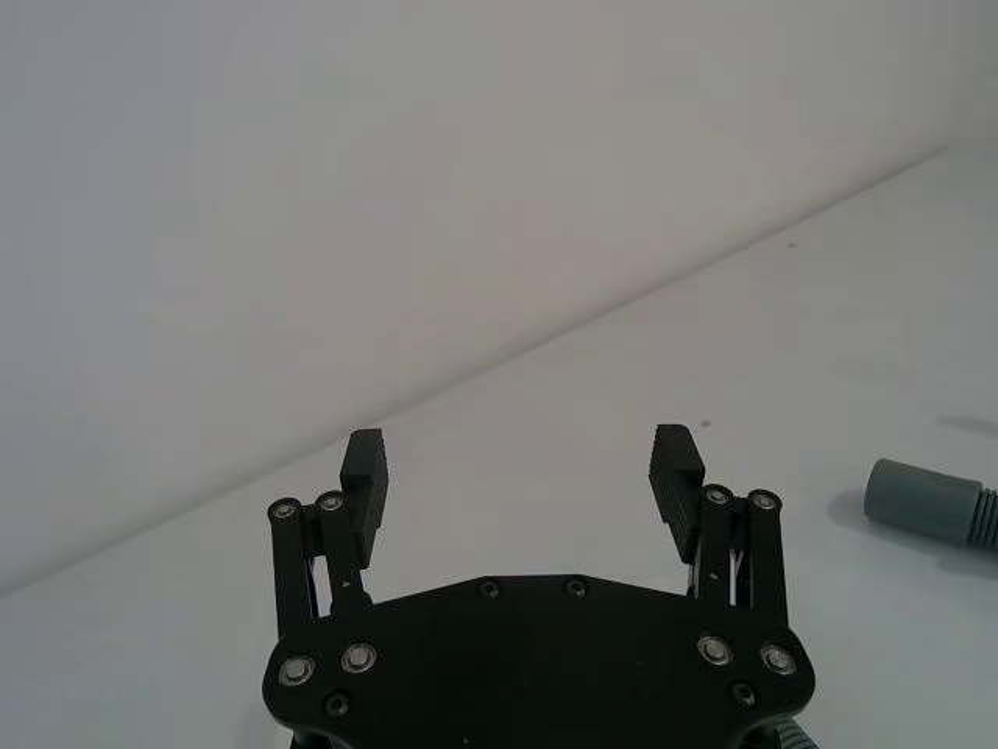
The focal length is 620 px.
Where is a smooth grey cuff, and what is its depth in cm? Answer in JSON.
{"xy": [923, 500], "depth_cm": 24.3}
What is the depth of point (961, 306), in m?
0.41
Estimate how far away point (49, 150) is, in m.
0.26
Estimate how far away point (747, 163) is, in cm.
50.3
